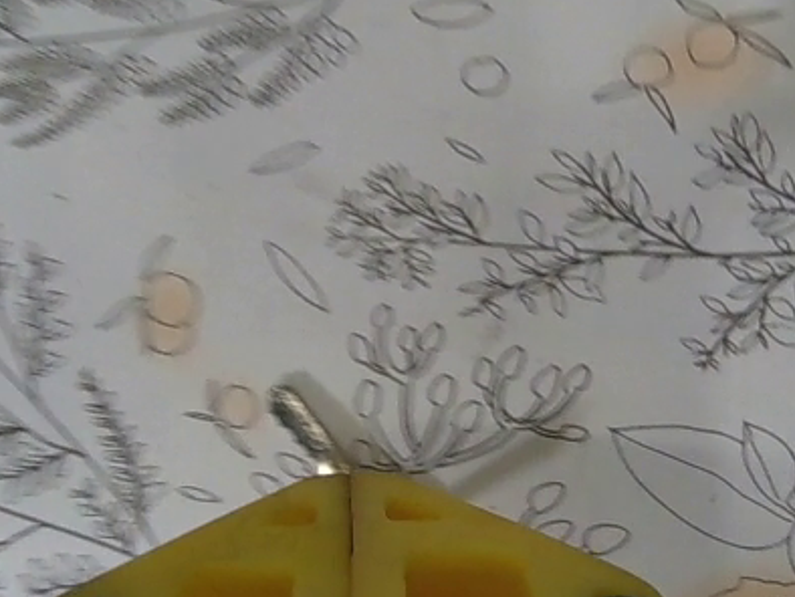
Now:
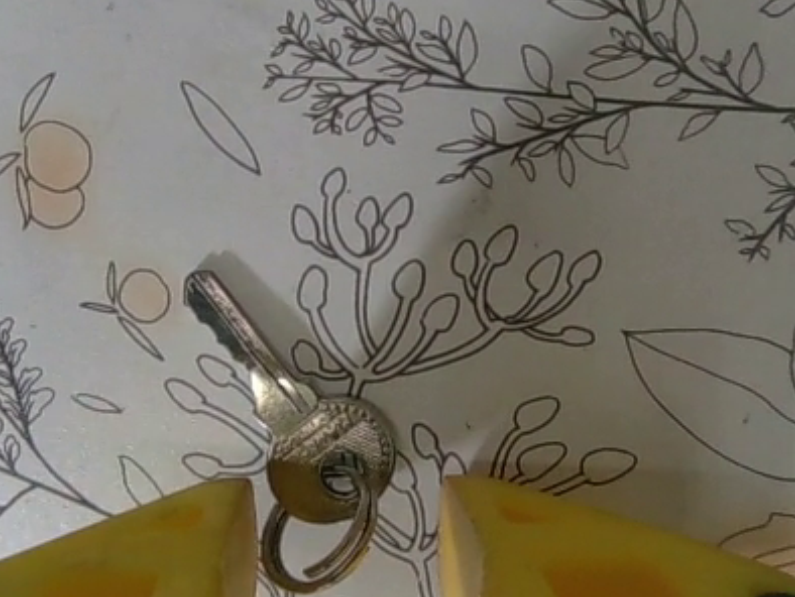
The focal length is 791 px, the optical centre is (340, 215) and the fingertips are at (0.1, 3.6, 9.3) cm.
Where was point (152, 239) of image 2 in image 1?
[243, 361]
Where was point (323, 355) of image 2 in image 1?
[377, 452]
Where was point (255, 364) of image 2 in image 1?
[322, 458]
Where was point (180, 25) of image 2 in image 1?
[264, 200]
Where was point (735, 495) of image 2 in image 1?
[710, 562]
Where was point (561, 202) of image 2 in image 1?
[556, 328]
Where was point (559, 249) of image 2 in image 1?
[556, 364]
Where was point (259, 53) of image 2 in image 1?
[323, 220]
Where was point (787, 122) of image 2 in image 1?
[721, 264]
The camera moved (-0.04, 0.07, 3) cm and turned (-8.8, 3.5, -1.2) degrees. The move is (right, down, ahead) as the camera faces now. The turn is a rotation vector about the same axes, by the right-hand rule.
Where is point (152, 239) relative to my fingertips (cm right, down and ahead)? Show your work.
Match in image 1: (243, 361)
Lens distortion: small
Corrected for the turn = (243, 361) rotated by (8.8, -3.5, 1.2) degrees = (194, 236)
Parallax in x = 194 - 152 = 42 px
Pixels from centre = 194 - 340 = -146 px
Depth = (focal length * move right - pixels from centre * move ahead) / parallax = (791 * (-0.04) - (-146) * 3) / 42 = (-31.64 - (-438)) / 42 = 406.36 / 42 = 9.7 cm
Right of the camera = (x - centre x) * depth / focal length = (152 - 340) * 9.7 / 791 = -2.3 cm
Down from the camera = (y - centre y) * depth / focal length = (239 - 215) * 9.7 / 791 = 0.3 cm
Offset = (right, down, depth) - fingertips = (-2.3, 0.3, 9.7) - (0.1, 3.6, 9.3) = (-2.4, -3.3, 0.4) cm
Would the fingertips close on that exact spot? no
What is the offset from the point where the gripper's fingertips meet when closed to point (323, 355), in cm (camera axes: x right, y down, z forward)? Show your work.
Match in image 1: (377, 452)
Lens distortion: small
Corrected for the turn = (377, 452) rotated by (8.8, -3.5, 1.2) degrees = (325, 325)
Parallax in y = 325 - 355 = -30 px
Pixels from centre = 325 - 215 = 110 px
Depth = (focal length * move down - pixels from centre * move ahead) / parallax = (791 * 0.07 - 110 * 3) / (-30) = (55.37 - 330) / (-30) = -274.63 / (-30) = 9.2 cm
Right of the camera = (x - centre x) * depth / focal length = (323 - 340) * 9.2 / 791 = -0.2 cm
Down from the camera = (y - centre y) * depth / focal length = (355 - 215) * 9.2 / 791 = 1.6 cm
Offset = (right, down, depth) - fingertips = (-0.2, 1.6, 9.2) - (0.1, 3.6, 9.3) = (-0.3, -2.0, -0.1) cm
Would the fingertips close on that exact spot? no
